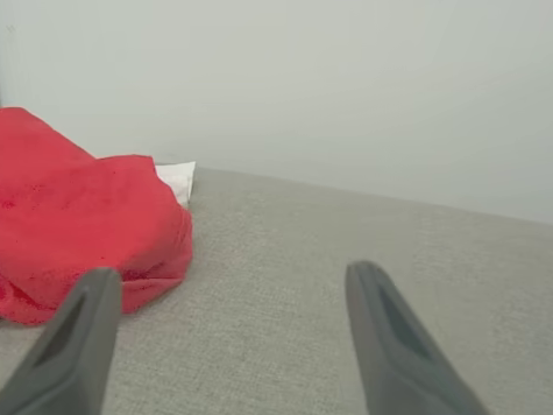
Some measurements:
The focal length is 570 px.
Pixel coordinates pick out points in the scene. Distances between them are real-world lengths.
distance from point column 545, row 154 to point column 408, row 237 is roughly 30.3 centimeters
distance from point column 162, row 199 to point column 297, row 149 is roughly 41.5 centimeters
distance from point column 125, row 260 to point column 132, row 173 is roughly 6.2 centimeters
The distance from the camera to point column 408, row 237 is 43.7 centimeters.
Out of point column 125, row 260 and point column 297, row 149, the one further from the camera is point column 297, row 149.
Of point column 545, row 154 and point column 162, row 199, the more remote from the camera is point column 545, row 154.
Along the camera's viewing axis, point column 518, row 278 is 38.9 centimeters out.
